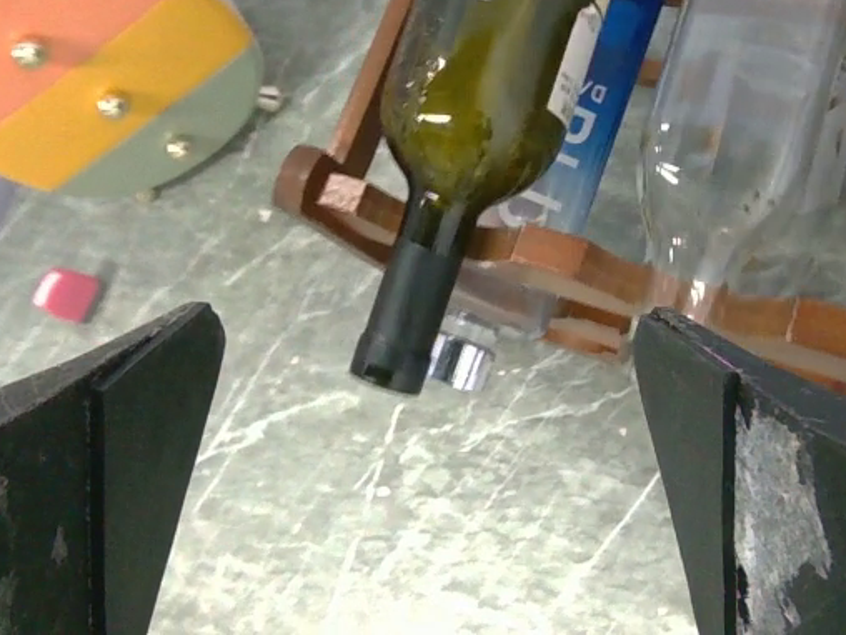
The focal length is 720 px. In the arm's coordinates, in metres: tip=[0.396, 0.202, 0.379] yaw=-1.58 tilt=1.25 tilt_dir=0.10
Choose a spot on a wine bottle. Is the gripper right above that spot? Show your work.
Wine bottle: at (502, 25)
Going straight down, the gripper lands at: (632, 449)
Gap right in the picture ≈ -0.002 m
Gap up in the picture ≈ 0.124 m
Picture right, in the arm's axes = (cos(yaw), sin(yaw)) = (cos(-1.58), sin(-1.58)) = (-0.009, -1.000)
Picture up, in the arm's axes = (-sin(yaw), cos(yaw)) = (1.000, -0.009)
Move = gap right × picture right + gap up × picture up = -0.002 × (-0.009, -1.000) + 0.124 × (1.000, -0.009) = (0.124, 0.001) m
Target = tip + move = (0.396, 0.202) + (0.124, 0.001) = (0.520, 0.203) m
Length of the move = √(0.124² + 0.001²) = 0.124 m
Lined up (within 0.02 m)? 0.124 ≥ 0.02, so no
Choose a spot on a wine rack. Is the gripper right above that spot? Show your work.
Wine rack: at (840, 347)
Going straight down, the gripper lands at: (632, 449)
Gap right in the picture ≈ 0.092 m
Gap up in the picture ≈ 0.009 m
Picture right, in the arm's axes = (cos(yaw), sin(yaw)) = (cos(-1.58), sin(-1.58)) = (-0.009, -1.000)
Picture up, in the arm's axes = (-sin(yaw), cos(yaw)) = (1.000, -0.009)
Move = gap right × picture right + gap up × picture up = 0.092 × (-0.009, -1.000) + 0.009 × (1.000, -0.009) = (0.008, -0.092) m
Target = tip + move = (0.396, 0.202) + (0.008, -0.092) = (0.404, 0.110) m
Length of the move = √(0.008² + (-0.092)²) = 0.092 m
Lined up (within 0.02 m)? 0.092 ≥ 0.02, so no
